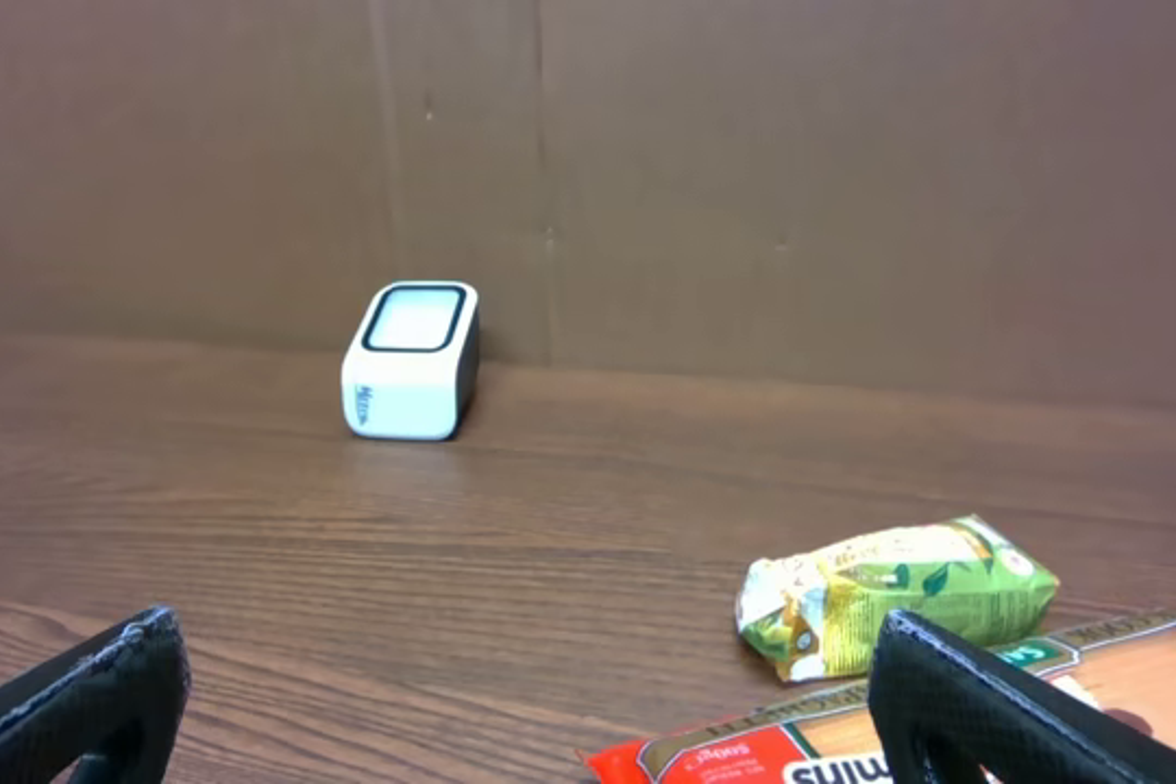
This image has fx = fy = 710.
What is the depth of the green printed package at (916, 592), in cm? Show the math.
True size ≈ 14.0 cm
Endpoints: (738, 631), (1040, 566)
Size in the image = √((1040 - 738)² + (631 - 566)²) = 309 px
Depth = focal length × true size / size in the image = 710 × 14.0 / 309 = 32.2 cm
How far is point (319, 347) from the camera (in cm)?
73.2
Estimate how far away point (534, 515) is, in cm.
44.4
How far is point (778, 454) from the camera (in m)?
0.497
